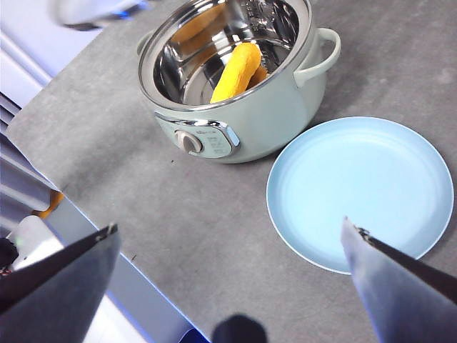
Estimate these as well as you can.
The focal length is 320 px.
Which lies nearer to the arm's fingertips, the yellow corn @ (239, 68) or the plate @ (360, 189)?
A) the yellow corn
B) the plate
B) the plate
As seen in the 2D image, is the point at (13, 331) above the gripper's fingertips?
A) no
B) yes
A) no
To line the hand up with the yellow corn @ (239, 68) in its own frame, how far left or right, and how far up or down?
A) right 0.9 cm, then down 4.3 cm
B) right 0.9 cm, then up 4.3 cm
B) right 0.9 cm, then up 4.3 cm
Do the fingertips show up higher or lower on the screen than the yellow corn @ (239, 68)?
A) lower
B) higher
A) lower
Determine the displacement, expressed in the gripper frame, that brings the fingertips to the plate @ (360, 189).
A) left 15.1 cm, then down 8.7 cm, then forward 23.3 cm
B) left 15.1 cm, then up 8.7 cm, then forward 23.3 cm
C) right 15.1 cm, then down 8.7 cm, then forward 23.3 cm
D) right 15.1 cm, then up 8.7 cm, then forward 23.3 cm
C) right 15.1 cm, then down 8.7 cm, then forward 23.3 cm
